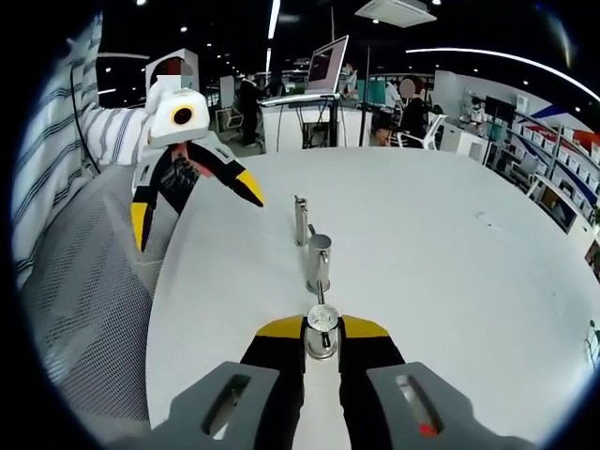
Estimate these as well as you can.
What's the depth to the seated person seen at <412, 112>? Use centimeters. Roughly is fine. 160
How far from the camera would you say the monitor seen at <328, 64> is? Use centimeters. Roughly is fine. 55
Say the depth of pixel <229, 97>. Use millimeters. 3444
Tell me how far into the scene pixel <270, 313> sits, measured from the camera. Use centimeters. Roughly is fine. 18
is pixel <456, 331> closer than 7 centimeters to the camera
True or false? false
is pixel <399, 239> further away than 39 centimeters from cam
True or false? false
